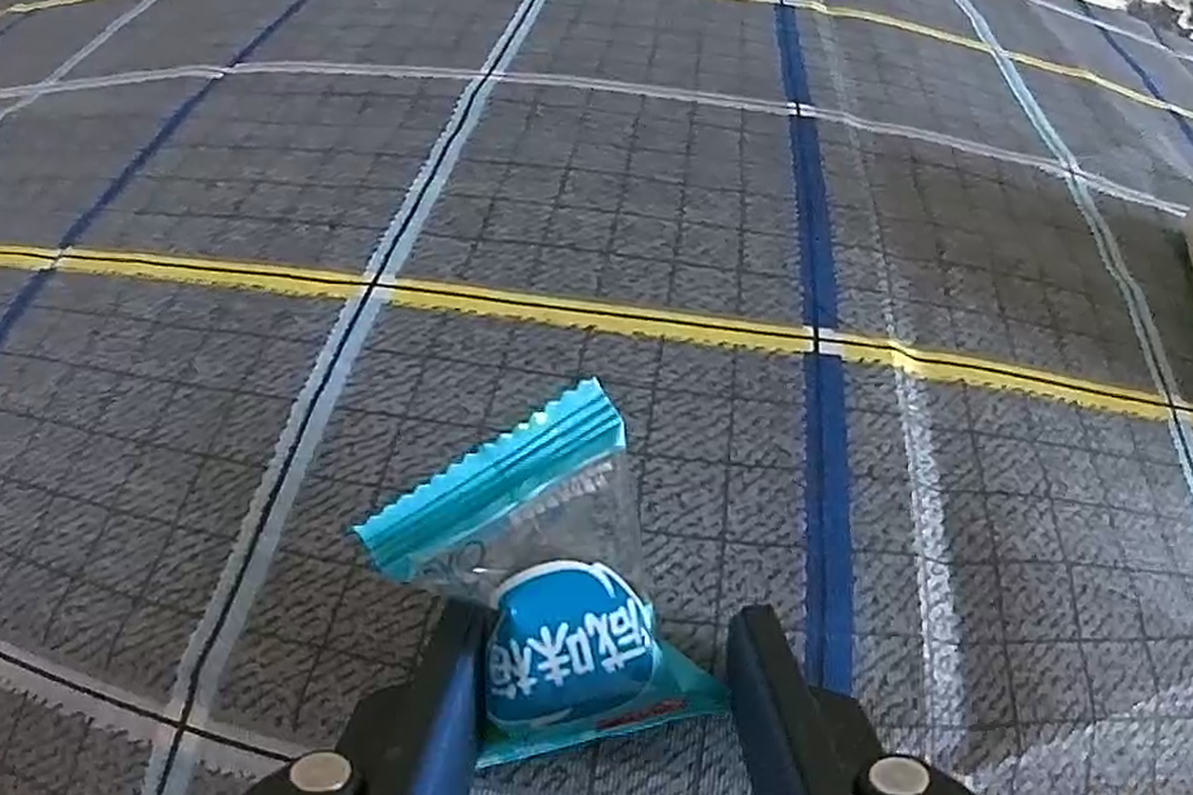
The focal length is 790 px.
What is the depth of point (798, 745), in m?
0.08
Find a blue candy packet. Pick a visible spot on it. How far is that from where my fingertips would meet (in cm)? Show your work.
Where the fingertips would meet: at (612, 632), depth ≈ 12.9 cm
Blue candy packet: at (532, 532), depth ≈ 11.4 cm
Ahead = object depth − fingertip depth = 11.4 − 12.9 = -1.5 cm
Right of the fingertips ≈ -1.2 cm
Down from the fingertips ≈ -1.9 cm
Straight-line distance = √(ahead² + right² + down²) = √((-1.5)² + (-1.2)² + (-1.9)²) = 2.7 cm
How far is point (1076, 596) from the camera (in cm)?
13.5
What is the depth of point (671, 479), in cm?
15.0
